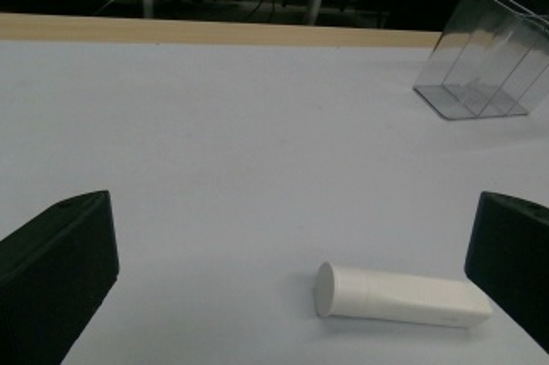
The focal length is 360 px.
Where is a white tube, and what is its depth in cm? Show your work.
Position in the image: (399, 295)
Edges: (400, 322), (404, 276)
Apparent size = √((404 - 400)² + (322 - 276)²) = 46 px
Real size ≈ 2.5 cm
Distance = focal length × real size / apparent size = 360 × 2.5 / 46 = 19.6 cm
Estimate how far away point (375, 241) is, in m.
0.232
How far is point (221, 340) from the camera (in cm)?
17.1
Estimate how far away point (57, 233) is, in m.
0.068
